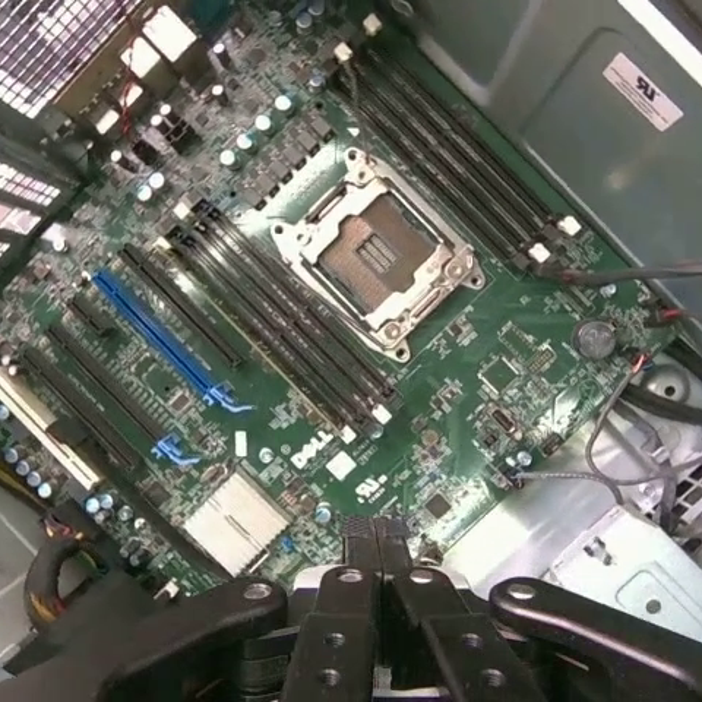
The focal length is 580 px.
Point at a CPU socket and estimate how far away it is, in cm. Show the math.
Pixel: (382, 256)
Endpoints: (321, 197), (433, 309)
Size in the image = √((433 - 321)² + (309 - 197)²) = 158 px
Real size ≈ 8.4 cm
Depth = focal length · real size / size in the image = 580 · 8.4 / 158 = 30.8 cm
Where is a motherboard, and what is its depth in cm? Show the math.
Pixel: (284, 328)
Endpoints: (99, 524), (497, 133)
Size in the image = √((497 - 99)² + (524 - 133)²) = 558 px
Real size ≈ 30.6 cm
Depth = focal length · real size / size in the image = 580 · 30.6 / 558 = 31.8 cm
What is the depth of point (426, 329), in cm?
31.3
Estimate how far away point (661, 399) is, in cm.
31.8
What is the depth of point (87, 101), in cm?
29.7
